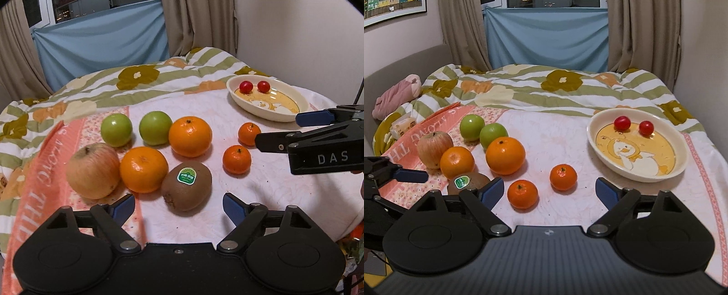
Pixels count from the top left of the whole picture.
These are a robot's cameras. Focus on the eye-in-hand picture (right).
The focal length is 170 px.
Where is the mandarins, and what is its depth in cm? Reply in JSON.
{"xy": [522, 194], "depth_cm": 19.8}
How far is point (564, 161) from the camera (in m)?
0.276
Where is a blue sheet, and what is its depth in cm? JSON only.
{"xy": [546, 39], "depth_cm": 133.3}
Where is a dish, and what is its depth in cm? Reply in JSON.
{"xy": [636, 176], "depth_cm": 20.1}
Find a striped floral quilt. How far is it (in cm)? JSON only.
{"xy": [546, 95], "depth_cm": 85.7}
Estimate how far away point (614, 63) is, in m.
1.204
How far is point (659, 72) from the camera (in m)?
1.134
